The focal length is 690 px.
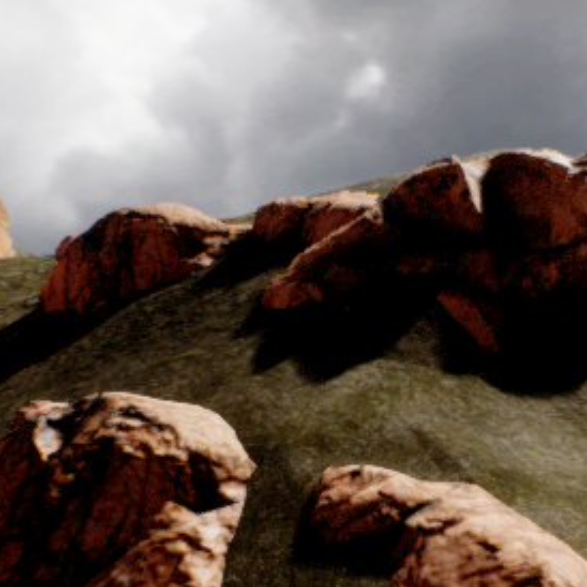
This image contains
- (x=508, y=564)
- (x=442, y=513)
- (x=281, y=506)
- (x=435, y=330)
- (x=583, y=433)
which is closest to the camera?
(x=508, y=564)

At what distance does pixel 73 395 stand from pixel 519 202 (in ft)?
40.5

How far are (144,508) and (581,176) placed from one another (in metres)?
12.5

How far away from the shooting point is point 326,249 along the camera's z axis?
17.5 meters

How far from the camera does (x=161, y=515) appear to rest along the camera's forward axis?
1081 centimetres

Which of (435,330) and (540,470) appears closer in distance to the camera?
(540,470)

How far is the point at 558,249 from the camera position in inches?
626

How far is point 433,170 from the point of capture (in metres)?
17.5

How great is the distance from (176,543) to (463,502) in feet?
14.2

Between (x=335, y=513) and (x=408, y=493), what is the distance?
113 cm

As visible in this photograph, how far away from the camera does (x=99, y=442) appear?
1169 centimetres

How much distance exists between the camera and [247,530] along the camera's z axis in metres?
10.3

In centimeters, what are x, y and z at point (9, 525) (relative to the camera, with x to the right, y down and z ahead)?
(-436, 370, 1112)

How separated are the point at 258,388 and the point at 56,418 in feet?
12.1

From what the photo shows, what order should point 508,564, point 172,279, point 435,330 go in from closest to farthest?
point 508,564, point 435,330, point 172,279

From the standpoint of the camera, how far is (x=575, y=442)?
11.9m

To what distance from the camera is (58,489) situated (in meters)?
11.2

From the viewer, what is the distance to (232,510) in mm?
10727

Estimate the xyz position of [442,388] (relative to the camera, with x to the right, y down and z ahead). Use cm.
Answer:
(291, 187, 1288)

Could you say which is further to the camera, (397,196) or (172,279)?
(172,279)

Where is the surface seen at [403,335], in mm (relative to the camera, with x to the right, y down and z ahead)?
(2436, 949, 14676)

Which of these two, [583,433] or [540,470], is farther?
[583,433]

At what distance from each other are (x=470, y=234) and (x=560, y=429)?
243 inches
